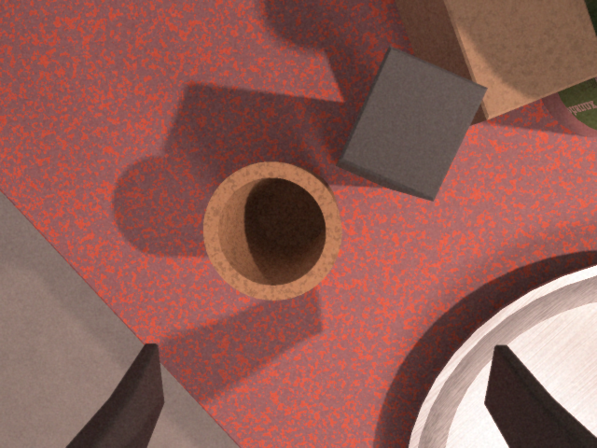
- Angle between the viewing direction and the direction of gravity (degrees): 8°
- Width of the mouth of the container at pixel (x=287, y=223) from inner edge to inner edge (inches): 1.3 inches
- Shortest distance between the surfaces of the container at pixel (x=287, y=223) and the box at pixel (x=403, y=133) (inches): 0.3 inches
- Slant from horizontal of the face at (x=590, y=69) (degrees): 1°
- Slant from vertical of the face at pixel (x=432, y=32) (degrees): 0°
